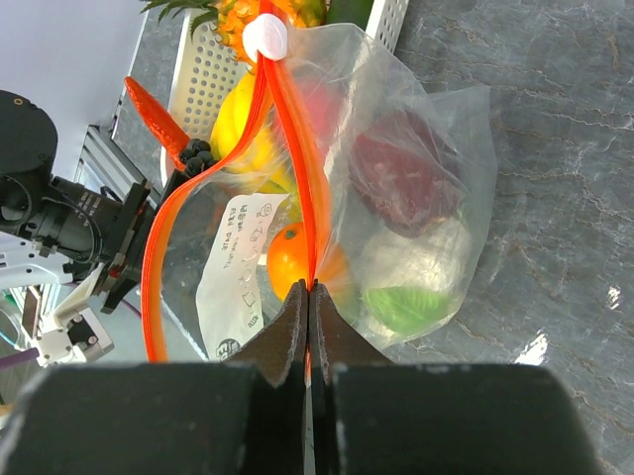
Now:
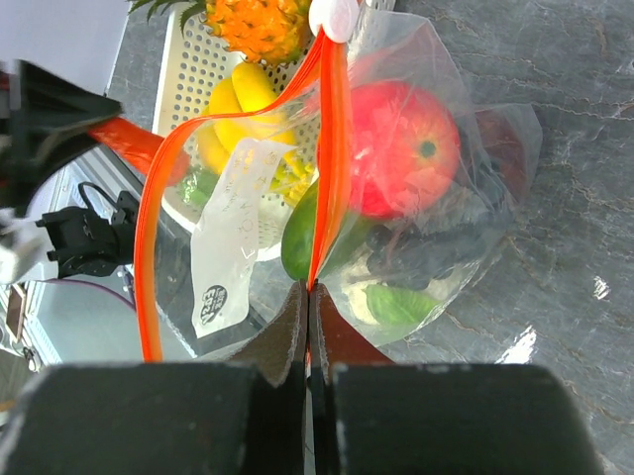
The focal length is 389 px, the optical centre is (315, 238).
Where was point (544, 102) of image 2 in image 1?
[555, 112]
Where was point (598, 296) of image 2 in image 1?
[610, 306]
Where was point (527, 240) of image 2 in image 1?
[538, 250]
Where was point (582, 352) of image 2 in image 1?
[594, 363]
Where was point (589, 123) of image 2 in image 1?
[601, 133]
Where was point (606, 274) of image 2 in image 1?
[618, 285]
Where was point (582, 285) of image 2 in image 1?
[594, 295]
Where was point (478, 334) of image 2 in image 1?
[489, 343]
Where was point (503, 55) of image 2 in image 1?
[514, 66]
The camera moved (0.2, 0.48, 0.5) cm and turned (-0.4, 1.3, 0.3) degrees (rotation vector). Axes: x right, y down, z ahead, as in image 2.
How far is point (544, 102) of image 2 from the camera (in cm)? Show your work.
Match in image 1: (555, 112)
Lens distortion: small
Without the rotation = (555, 112) rotated by (0.4, -1.3, -0.3) degrees = (543, 110)
Shift in y = 110 - 102 = 8 px, too small to triangulate
Depth ≈ 30.7 cm
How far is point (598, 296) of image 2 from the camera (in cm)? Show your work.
Match in image 1: (610, 306)
Lens distortion: small
Without the rotation = (610, 306) rotated by (0.4, -1.3, -0.3) degrees = (596, 301)
Shift in y = 301 - 296 = 5 px, too small to triangulate
Depth ≈ 29.7 cm
